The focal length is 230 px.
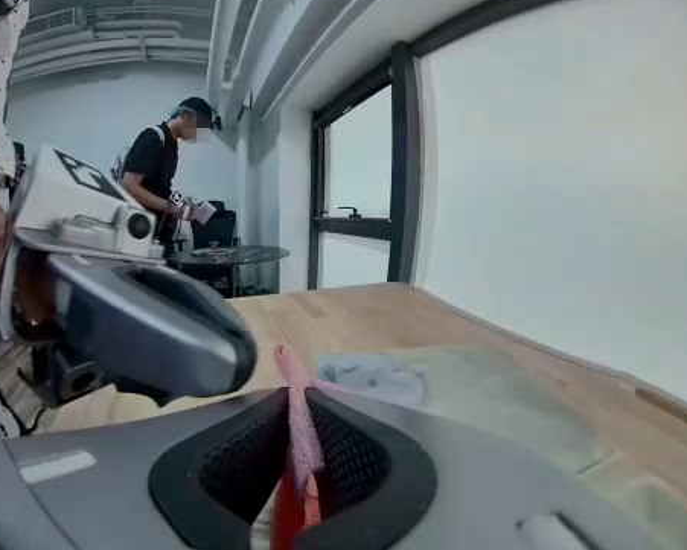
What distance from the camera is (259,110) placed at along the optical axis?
5.625 feet

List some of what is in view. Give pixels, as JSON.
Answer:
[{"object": "pink cloth", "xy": [290, 377]}]

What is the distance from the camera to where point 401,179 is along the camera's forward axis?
3.133 feet

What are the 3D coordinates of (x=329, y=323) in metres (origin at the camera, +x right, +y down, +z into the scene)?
(-0.024, 0.090, 0.420)

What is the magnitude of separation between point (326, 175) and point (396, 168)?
2.497 ft

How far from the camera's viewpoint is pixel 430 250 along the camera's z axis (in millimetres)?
1011

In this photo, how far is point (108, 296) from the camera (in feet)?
0.176

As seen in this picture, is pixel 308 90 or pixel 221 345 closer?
pixel 221 345

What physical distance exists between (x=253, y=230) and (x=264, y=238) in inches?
11.05

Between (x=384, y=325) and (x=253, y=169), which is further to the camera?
(x=253, y=169)

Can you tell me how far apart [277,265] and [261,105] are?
4.679ft

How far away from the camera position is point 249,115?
1.805 metres

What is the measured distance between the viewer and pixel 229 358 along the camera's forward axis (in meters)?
0.066

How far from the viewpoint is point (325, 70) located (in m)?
1.017

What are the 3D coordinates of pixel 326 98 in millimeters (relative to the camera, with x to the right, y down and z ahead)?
(-67, -1184, 1332)

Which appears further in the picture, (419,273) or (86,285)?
(419,273)

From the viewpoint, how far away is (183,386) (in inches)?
2.37

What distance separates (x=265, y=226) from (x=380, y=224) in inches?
43.73
